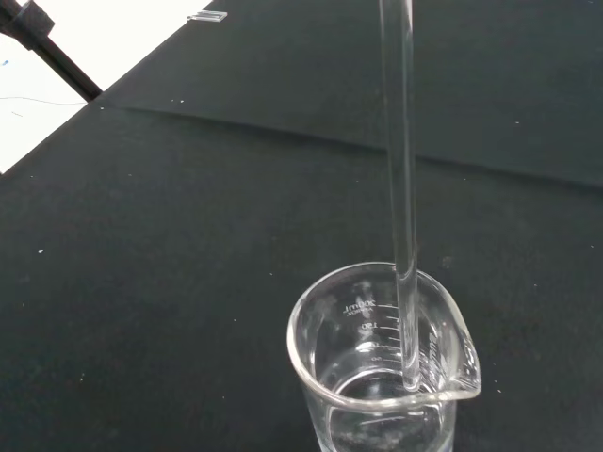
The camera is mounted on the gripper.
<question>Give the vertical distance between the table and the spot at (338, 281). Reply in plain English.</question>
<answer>Its height is 9.3 centimeters.</answer>
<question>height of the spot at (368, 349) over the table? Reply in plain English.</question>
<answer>It's 4.3 centimeters up.</answer>
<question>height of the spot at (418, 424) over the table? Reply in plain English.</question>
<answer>It's 6.7 centimeters up.</answer>
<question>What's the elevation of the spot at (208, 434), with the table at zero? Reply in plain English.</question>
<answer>It's 0.0 centimeters up.</answer>
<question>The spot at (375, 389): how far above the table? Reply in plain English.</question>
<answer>Its height is 2.0 centimeters.</answer>
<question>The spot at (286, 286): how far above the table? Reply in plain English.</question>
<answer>Its height is 0.0 centimeters.</answer>
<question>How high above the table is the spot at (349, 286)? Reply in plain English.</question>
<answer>It's 8.8 centimeters up.</answer>
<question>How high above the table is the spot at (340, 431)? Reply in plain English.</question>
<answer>Its height is 6.5 centimeters.</answer>
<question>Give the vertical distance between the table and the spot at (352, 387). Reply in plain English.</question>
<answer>It's 2.6 centimeters up.</answer>
